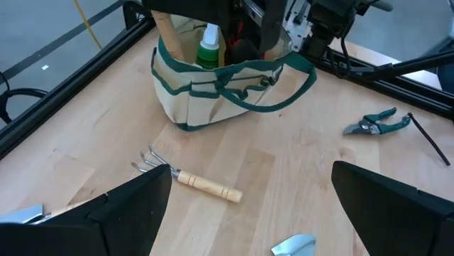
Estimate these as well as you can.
The approach-axis offset between the TCP and the green bottle at (208, 52) is 25.2 centimetres.
Aligning the TCP with the green bottle at (208, 52) requires a shift to the left.
In the tool frame, the up-or-down offset from the tool line to the green bottle at (208, 52) is 4.7 centimetres up.
